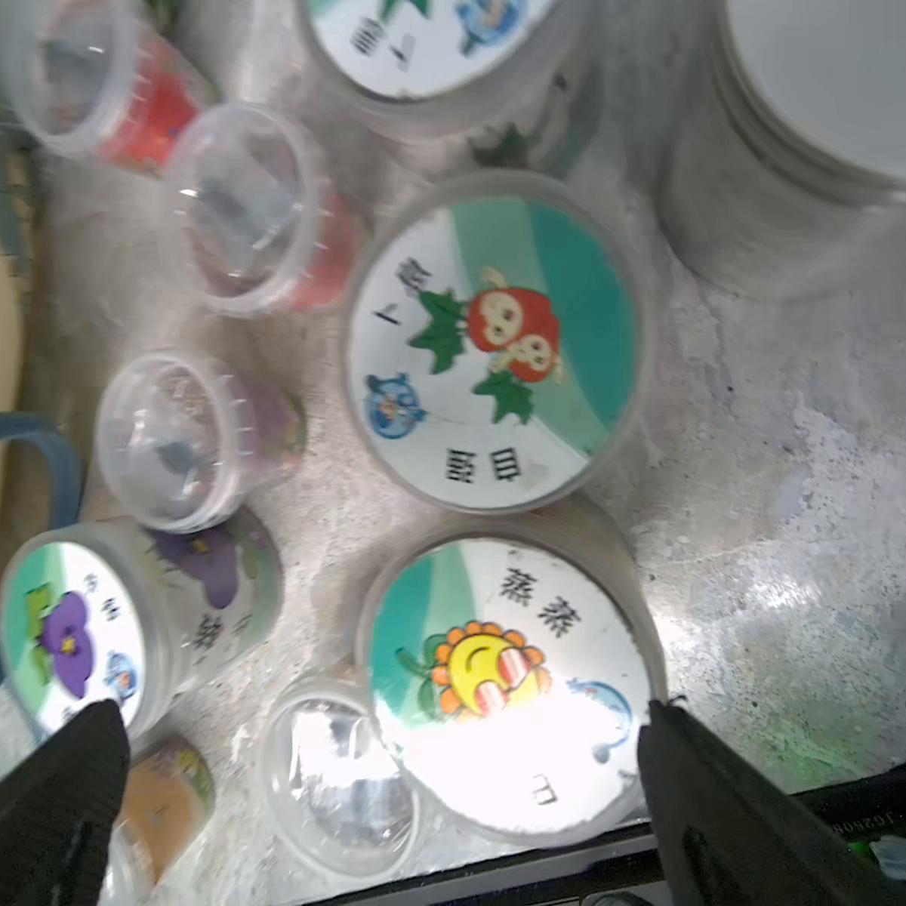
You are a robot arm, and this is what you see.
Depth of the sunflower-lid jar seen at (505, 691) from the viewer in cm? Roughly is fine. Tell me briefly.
About 13 centimeters.
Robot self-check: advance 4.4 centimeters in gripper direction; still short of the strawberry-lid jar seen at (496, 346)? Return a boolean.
True
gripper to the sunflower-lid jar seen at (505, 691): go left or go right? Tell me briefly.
Right, that's it.
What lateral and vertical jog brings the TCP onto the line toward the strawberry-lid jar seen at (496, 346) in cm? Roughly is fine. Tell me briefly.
3 centimeters to the right and 5 centimeters up, roughly.
